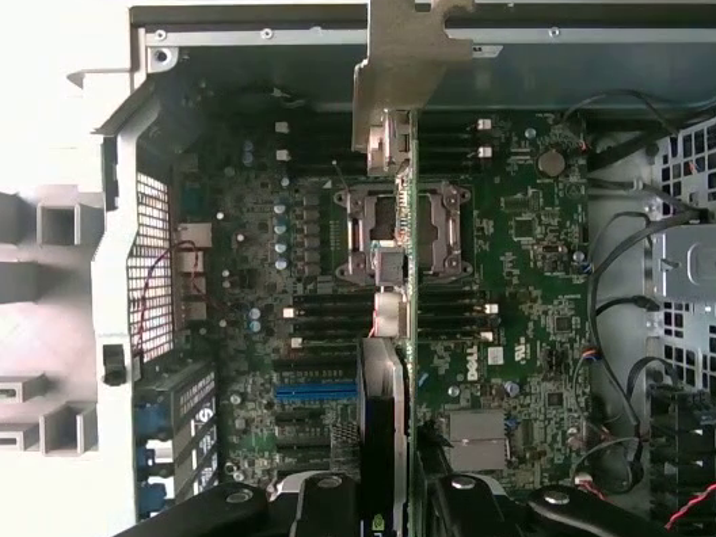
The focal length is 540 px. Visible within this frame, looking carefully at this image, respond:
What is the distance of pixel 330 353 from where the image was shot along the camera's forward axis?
0.401 m

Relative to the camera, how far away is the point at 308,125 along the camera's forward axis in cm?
39.9

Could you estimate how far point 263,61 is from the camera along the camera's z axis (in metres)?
0.300

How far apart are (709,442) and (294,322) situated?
0.947 feet

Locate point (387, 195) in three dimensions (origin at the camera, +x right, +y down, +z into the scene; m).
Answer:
(0.022, -0.054, 0.399)

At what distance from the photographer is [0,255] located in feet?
1.343

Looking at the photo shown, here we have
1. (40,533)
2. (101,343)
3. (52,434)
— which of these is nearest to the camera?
(101,343)

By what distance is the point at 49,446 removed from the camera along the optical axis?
0.375 metres

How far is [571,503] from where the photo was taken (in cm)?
9.6

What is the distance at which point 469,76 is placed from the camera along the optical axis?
1.100 feet

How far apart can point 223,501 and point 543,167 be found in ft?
1.205

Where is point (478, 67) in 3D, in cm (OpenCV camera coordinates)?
(7.2, -12.0, 31.9)

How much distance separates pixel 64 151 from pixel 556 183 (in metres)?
0.383

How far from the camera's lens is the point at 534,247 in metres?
0.407

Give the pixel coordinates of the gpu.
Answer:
(399, 286)

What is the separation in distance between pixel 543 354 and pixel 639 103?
19.7 cm

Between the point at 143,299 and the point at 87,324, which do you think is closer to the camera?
the point at 143,299

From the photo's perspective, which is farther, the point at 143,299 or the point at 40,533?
the point at 40,533

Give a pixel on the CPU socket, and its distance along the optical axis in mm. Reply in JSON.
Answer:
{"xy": [440, 233], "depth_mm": 399}

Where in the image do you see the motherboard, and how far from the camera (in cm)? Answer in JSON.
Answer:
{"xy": [528, 261], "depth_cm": 40.7}
